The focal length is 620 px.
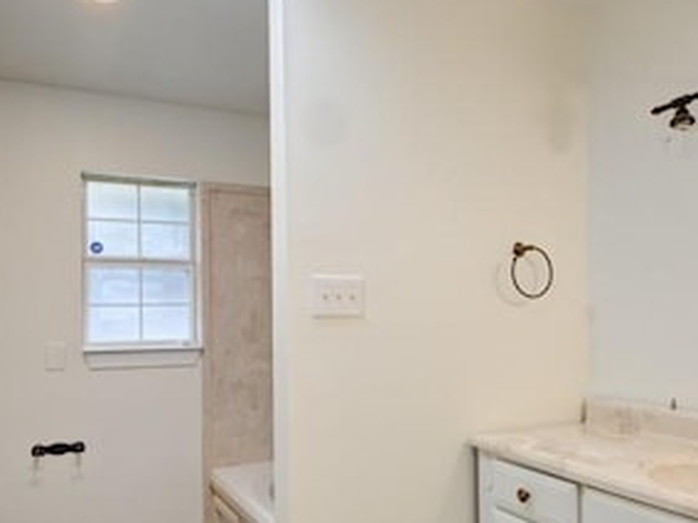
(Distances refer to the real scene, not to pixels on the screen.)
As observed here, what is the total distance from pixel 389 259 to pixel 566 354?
0.83 meters

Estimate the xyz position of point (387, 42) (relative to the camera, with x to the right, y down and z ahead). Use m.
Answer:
(0.12, -0.68, 2.02)

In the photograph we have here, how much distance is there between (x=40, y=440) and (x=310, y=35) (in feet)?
7.38

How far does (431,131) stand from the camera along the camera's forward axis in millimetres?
2058

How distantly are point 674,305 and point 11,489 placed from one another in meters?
2.90

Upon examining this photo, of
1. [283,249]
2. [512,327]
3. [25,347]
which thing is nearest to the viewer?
[283,249]

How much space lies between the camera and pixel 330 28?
1.93 meters

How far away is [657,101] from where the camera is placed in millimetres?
2151

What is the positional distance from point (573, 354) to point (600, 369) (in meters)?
0.11

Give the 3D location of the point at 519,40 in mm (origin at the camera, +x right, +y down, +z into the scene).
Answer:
(616, -778, 2268)

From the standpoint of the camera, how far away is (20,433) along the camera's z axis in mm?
2842

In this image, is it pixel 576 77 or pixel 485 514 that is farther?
pixel 576 77

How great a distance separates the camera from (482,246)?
83.4 inches

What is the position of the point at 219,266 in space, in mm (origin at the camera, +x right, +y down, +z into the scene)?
(-683, 43, 3307)

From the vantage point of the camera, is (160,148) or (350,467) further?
(160,148)

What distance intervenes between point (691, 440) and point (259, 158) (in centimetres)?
251

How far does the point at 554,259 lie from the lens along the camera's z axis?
89.4 inches

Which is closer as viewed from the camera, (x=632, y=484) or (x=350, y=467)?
(x=632, y=484)

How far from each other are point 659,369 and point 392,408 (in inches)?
37.5

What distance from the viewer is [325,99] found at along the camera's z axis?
1.90 metres

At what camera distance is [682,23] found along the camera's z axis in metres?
2.10

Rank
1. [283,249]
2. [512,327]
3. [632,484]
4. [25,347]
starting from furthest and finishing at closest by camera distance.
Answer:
1. [25,347]
2. [512,327]
3. [283,249]
4. [632,484]

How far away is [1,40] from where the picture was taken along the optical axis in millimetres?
2620
